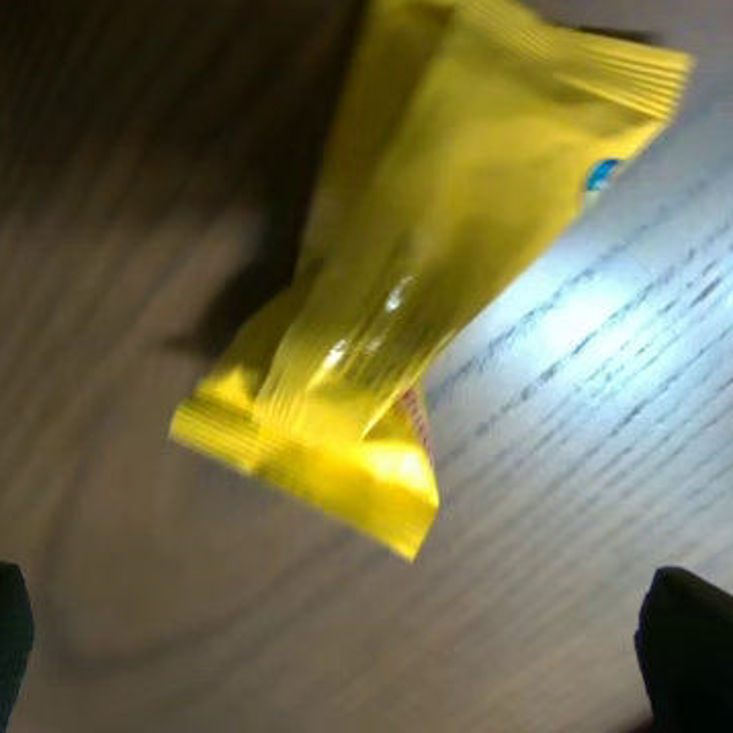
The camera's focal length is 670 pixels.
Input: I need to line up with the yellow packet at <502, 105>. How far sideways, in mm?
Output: 34 mm right
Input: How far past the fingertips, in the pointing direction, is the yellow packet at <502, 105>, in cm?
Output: 6.7 cm
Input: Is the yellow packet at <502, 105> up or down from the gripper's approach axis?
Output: up
